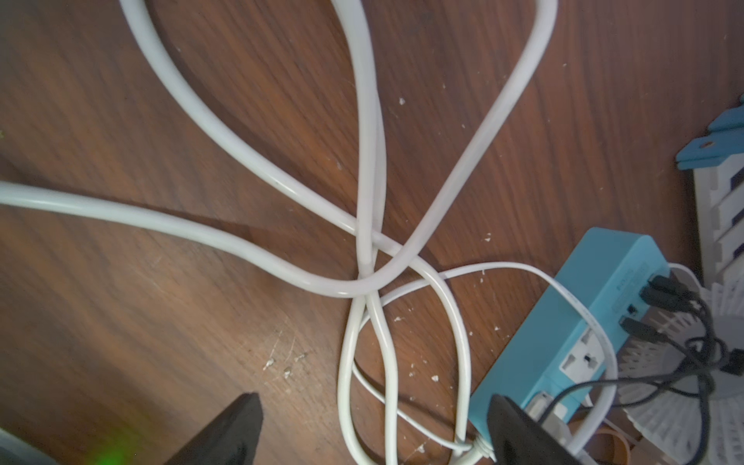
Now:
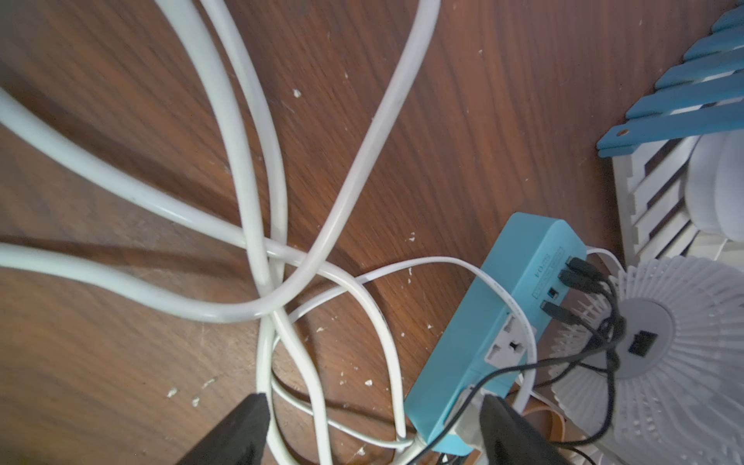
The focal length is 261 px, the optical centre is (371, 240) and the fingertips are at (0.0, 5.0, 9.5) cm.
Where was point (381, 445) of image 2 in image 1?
[442, 444]
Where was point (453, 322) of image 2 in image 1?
[523, 327]
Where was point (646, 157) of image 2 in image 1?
[733, 170]
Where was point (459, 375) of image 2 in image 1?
[532, 381]
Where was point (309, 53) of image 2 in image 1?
[415, 66]
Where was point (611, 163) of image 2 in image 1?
[692, 176]
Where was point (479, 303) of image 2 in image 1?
[553, 312]
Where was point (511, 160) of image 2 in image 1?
[587, 169]
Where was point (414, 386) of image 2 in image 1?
[479, 387]
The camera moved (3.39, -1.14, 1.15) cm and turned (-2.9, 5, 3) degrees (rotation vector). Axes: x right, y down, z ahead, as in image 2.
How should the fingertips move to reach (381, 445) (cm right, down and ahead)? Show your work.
Match in image 1: (442, 444)
Lens distortion: small
Without the rotation = (442, 444) rotated by (2.9, -5, -3) degrees = (426, 417)
Parallax in x = 426 - 381 = 45 px
Pixels from centre = 426 - 371 = 55 px
Depth = (focal length * move right - pixels from centre * move ahead) / parallax = (261 * 3.39 - 55 * 1.15) / 45 = (884.79 - 63.25) / 45 = 821.54 / 45 = 18.3 cm
Right of the camera ~ 0.7 cm
Down from the camera ~ 13.5 cm
From the fingertips = (right, down, depth) - fingertips = (0.7, 13.5, 18.3) - (0.0, 5.0, 9.5) = (0.7, 8.5, 8.8) cm
Would the fingertips close on that exact spot? no
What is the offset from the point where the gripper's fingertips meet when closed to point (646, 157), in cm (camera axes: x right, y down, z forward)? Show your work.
Match in image 1: (733, 170)
Lens distortion: small
Without the rotation = (733, 170) rotated by (2.9, -5, -3) degrees = (674, 147)
Parallax in x = 674 - 646 = 28 px
Pixels from centre = 674 - 371 = 303 px
Depth = (focal length * move right - pixels from centre * move ahead) / parallax = (261 * 3.39 - 303 * 1.15) / 28 = (884.79 - 348.45) / 28 = 536.34 / 28 = 19.2 cm
Right of the camera ~ 20.4 cm
Down from the camera ~ -5.8 cm
From the fingertips = (right, down, depth) - fingertips = (20.4, -5.8, 19.2) - (0.0, 5.0, 9.5) = (20.4, -10.8, 9.7) cm
Would the fingertips close on that exact spot? no
